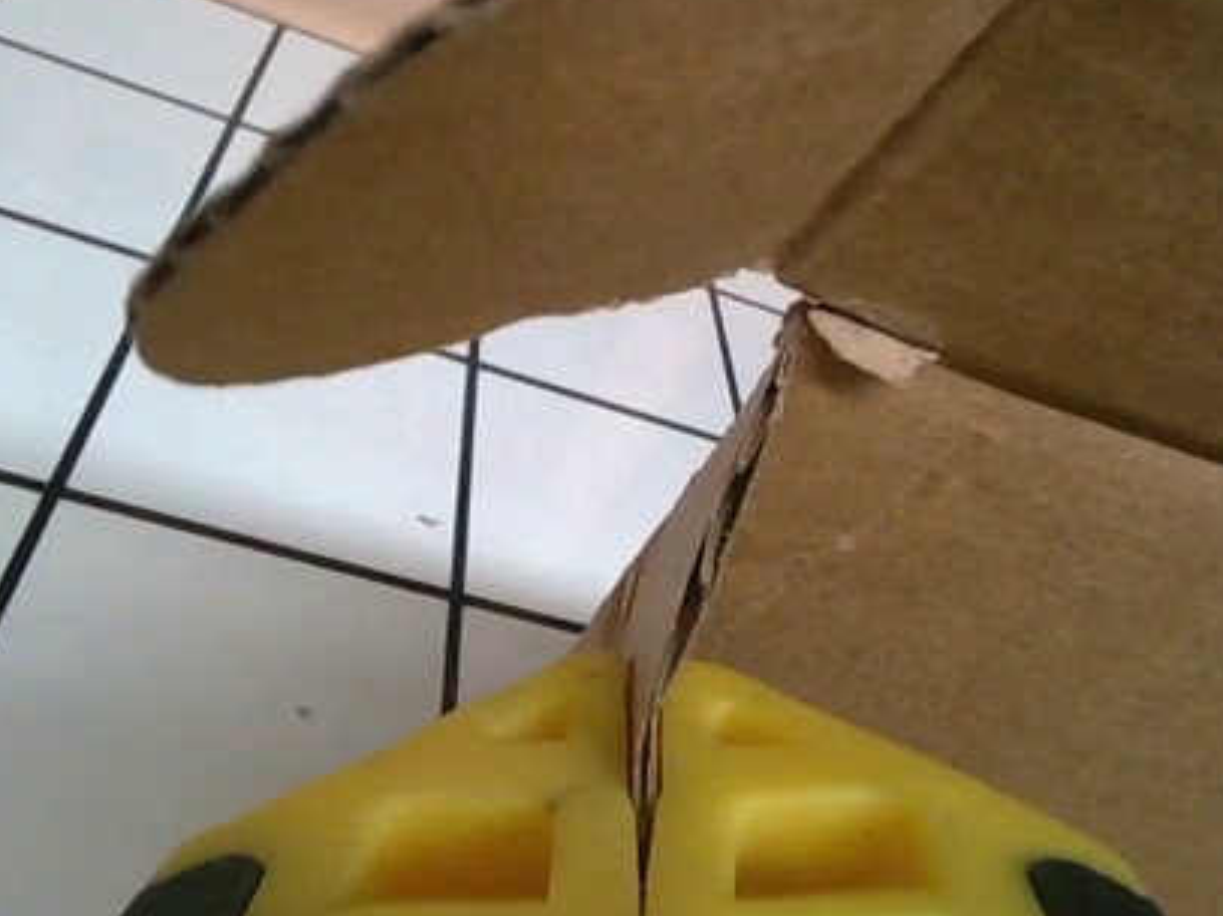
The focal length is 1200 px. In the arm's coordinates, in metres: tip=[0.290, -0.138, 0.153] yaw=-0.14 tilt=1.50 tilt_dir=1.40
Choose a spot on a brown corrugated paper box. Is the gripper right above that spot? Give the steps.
Brown corrugated paper box: pixel (1107, 28)
Where the gripper would land: (626, 733)
Gap right in the image ≈ -0.004 m
Gap up in the image ≈ -0.007 m (measured parallel to the ground, though from here the point appears above the landing spot)
Image right, in the arm's axes = (cos(yaw), sin(yaw)) = (cos(-0.14), sin(-0.14)) = (0.990, -0.140)
Image up, in the arm's axes = (-sin(yaw), cos(yaw)) = (0.140, 0.990)
Move = gap right × image right + gap up × image up = -0.004 × (0.990, -0.140) + (-0.007) × (0.140, 0.990) = (-0.005, -0.006) m
Goal = tip + move = (0.290, -0.138) + (-0.005, -0.006) = (0.285, -0.144) m
Length of the move = √((-0.005)² + (-0.006)²) = 0.008 m
Lined up (within 0.02 m)? 0.008 < 0.02, so yes
